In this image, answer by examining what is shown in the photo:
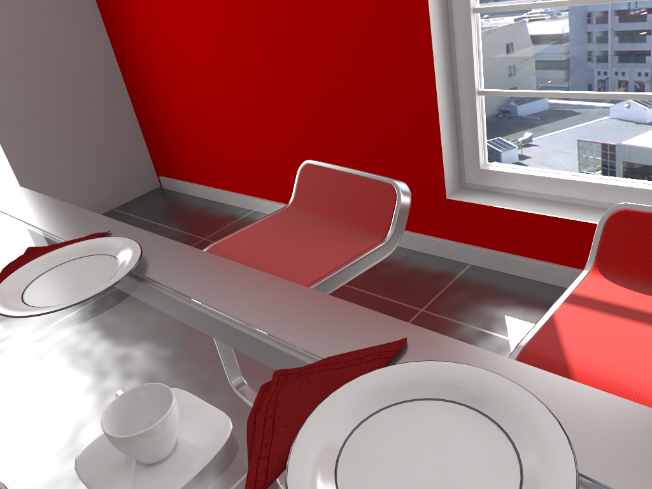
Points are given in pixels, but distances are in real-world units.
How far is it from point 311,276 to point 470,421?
781mm

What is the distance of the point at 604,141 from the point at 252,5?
1.70 m

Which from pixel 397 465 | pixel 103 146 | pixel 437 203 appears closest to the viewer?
pixel 397 465

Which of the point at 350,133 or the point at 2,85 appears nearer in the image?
the point at 350,133

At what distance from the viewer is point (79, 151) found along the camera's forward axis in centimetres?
375

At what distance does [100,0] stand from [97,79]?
485mm

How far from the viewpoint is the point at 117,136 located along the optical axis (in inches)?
154

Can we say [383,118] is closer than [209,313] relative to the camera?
No

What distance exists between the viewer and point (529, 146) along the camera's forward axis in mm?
2220

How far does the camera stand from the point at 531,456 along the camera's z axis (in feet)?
1.38

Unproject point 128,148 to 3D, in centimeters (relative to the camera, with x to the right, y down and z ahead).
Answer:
(-140, -68, 399)

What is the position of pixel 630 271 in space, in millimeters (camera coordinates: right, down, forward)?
(547, 49, 1015)

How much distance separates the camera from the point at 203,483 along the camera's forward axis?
1.52ft

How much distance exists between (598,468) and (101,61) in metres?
3.97

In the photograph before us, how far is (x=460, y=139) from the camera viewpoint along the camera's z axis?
2425 millimetres

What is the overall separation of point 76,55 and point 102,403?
360cm

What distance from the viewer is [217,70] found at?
3.12 meters

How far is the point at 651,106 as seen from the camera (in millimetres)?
1860

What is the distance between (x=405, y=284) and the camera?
2475 mm

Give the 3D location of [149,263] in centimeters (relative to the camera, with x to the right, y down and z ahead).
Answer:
(-26, 3, 84)

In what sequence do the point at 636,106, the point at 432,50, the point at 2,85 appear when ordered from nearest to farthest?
the point at 636,106 < the point at 432,50 < the point at 2,85

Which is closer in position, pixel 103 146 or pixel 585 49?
pixel 585 49

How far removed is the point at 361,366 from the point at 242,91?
2730 millimetres
